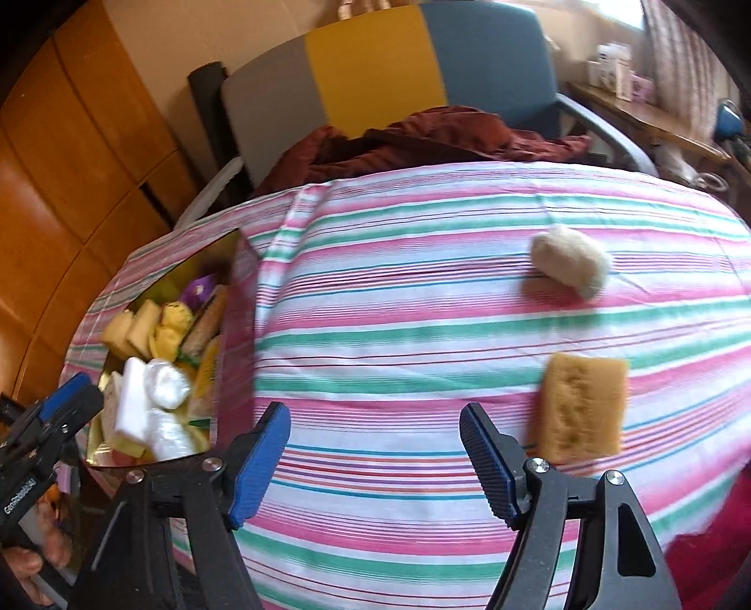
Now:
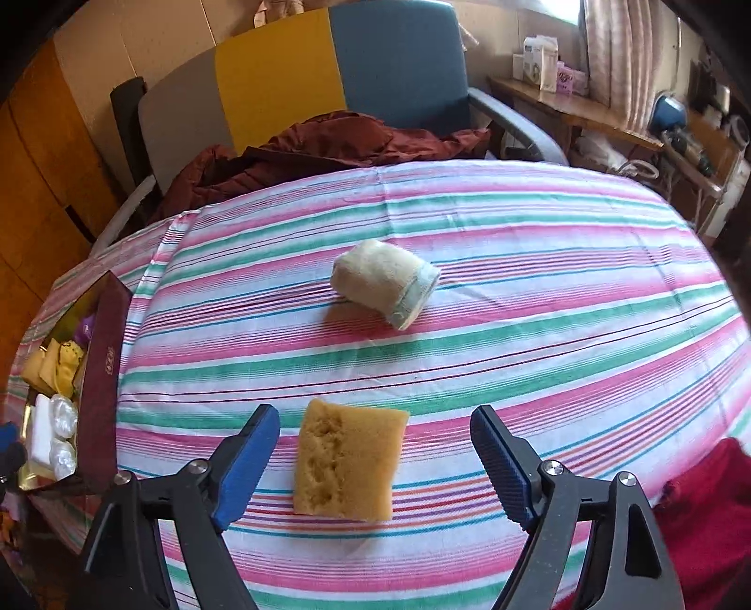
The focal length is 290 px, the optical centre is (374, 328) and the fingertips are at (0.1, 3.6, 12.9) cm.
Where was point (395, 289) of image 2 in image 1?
[592, 268]
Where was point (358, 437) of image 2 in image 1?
[599, 382]
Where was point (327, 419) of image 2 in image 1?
[573, 368]
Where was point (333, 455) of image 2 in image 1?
[581, 399]
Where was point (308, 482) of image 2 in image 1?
[557, 427]
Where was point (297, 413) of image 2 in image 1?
[516, 373]
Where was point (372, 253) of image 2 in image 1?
[569, 236]
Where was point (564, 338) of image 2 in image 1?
[688, 321]
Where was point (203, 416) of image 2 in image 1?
[403, 379]
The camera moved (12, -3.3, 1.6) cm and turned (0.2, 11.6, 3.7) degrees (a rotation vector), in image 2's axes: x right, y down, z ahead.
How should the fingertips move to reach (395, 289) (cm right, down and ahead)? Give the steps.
Match in image 1: (592, 268)
Lens distortion: too large to triangulate
Estimated depth ≈ 20.1 cm
Right of the camera = (x − centre x) × depth ÷ focal length = (395 − 374) × 20.1 ÷ 290 = 1.5 cm
Down from the camera = (y − centre y) × depth ÷ focal length = (289 − 328) × 20.1 ÷ 290 = -2.7 cm
Offset = (right, down, depth) − fingertips = (1.5, -2.7, 20.1) − (0.1, 3.6, 12.9) = (1.4, -6.3, 7.2) cm
Is that point where the fingertips would close? no
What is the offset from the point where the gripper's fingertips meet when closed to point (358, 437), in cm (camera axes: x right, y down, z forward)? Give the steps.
Match in image 1: (599, 382)
Lens distortion: too large to triangulate
Estimated depth ≈ 14.8 cm
Right of the camera ≈ -0.8 cm
Down from the camera ≈ 5.8 cm
Offset = (right, down, depth) − fingertips = (-0.8, 5.8, 14.8) − (0.1, 3.6, 12.9) = (-0.9, 2.2, 1.9) cm
Is that point where the fingertips would close? no
